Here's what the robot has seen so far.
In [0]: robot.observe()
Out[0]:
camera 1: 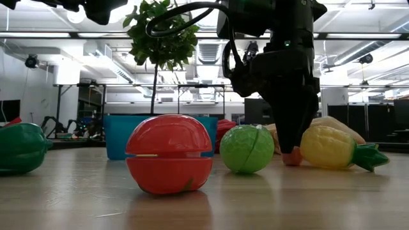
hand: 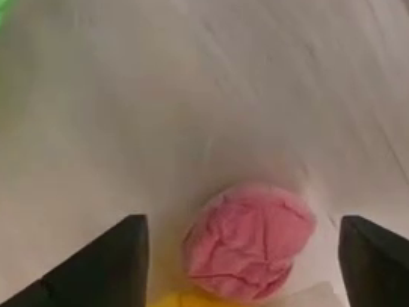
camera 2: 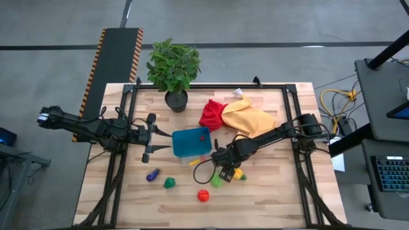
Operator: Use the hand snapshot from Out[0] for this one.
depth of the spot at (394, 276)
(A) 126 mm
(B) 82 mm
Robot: B
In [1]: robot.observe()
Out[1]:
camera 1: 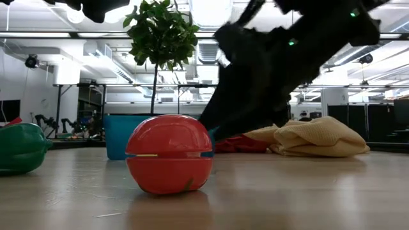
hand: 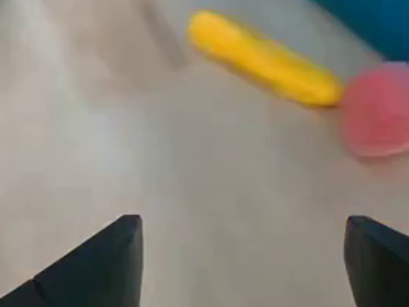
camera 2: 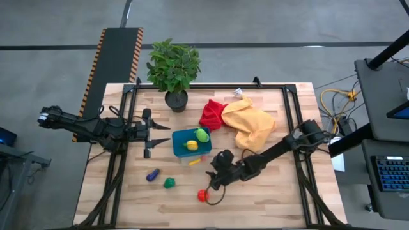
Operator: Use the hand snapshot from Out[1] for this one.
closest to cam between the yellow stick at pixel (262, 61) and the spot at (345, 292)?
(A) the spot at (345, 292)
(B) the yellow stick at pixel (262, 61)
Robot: A
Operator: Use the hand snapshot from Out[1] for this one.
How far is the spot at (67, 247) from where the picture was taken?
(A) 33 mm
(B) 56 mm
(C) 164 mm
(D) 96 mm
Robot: C
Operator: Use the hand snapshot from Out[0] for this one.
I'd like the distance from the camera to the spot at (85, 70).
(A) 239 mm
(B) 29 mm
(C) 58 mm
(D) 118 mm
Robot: D
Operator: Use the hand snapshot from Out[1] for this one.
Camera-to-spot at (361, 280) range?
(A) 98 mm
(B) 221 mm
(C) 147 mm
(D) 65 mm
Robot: A
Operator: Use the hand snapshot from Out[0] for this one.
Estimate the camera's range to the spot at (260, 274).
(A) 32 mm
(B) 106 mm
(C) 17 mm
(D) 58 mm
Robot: B
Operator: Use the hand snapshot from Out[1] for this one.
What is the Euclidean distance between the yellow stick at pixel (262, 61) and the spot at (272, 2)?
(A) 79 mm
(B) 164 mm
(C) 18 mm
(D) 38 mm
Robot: D
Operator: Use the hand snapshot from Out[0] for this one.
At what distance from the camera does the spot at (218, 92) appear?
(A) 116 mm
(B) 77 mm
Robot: A
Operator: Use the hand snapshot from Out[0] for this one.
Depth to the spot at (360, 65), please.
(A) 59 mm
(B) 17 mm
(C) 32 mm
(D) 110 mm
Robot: D
